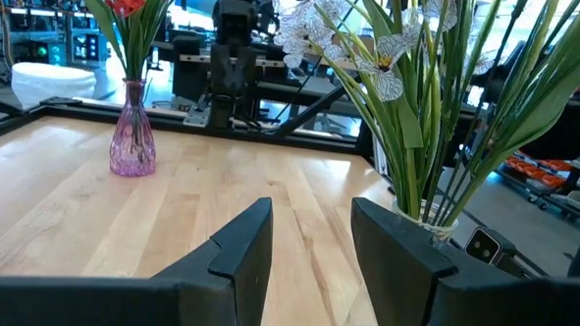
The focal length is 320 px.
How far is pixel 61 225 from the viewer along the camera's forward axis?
35.6 centimetres

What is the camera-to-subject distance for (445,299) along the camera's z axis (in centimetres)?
5.7

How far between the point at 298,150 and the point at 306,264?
1.375ft

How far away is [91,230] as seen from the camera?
359 mm

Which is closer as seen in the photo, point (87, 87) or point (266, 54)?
point (266, 54)

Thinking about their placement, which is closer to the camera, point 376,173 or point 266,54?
point 266,54

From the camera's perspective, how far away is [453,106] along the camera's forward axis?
0.188 m

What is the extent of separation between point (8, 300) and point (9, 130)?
2.320 feet

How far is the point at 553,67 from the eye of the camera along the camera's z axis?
0.165 meters

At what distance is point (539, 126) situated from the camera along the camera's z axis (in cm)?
17.8

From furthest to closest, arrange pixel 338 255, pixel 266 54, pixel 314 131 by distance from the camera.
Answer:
1. pixel 314 131
2. pixel 266 54
3. pixel 338 255

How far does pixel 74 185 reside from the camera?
0.437 m

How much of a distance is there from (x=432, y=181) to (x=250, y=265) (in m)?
0.169

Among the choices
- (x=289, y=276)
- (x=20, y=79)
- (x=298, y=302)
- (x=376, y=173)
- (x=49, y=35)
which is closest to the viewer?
(x=298, y=302)

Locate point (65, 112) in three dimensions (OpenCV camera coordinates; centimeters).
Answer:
(-49.1, -11.0, 68.0)

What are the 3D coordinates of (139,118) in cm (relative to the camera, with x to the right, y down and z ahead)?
(-23.1, -6.9, 48.2)

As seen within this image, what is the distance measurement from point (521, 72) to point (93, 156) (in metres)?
0.584

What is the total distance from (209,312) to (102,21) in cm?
46.5

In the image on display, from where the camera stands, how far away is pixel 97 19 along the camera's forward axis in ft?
1.295

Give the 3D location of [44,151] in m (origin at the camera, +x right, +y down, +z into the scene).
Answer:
(-0.405, -0.019, 0.512)

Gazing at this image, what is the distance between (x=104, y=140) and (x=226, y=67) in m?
0.295

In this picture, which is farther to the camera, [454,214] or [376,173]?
[376,173]

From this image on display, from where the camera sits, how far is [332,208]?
1.707 ft
